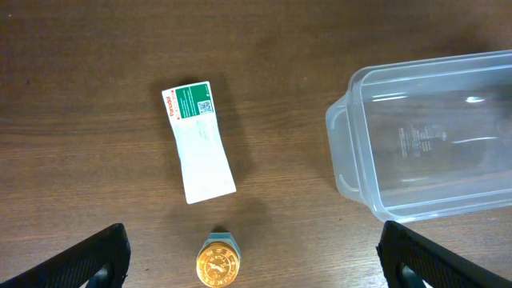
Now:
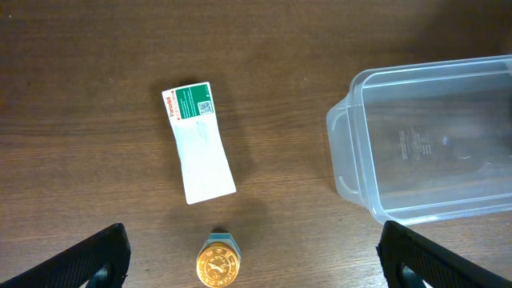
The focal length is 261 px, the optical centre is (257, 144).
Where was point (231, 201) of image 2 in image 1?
[231, 200]
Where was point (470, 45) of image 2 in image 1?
[470, 44]
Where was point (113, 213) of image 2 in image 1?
[113, 212]
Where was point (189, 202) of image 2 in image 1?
[189, 201]
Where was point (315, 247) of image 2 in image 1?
[315, 247]
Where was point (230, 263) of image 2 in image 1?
[230, 263]
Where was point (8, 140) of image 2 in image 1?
[8, 140]
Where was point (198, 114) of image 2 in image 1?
[197, 113]
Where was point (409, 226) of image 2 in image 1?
[409, 225]
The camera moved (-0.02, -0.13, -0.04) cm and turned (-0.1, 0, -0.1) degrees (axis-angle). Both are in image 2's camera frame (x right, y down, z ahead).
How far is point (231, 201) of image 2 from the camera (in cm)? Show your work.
In image 1: (231, 200)
Lens distortion: small
With the camera's turn undone = (231, 200) rotated by (0.1, 0, 0.1) degrees = (231, 199)
Shift in y = 199 - 201 = -2 px, too small to triangulate
Estimated depth: about 29.4 cm
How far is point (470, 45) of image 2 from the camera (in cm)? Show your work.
In image 1: (470, 44)
Lens distortion: small
With the camera's turn undone = (470, 44) rotated by (0.1, 0, 0.1) degrees = (470, 44)
Shift in y = 44 - 45 = -1 px, too small to triangulate
Estimated depth: about 34.6 cm
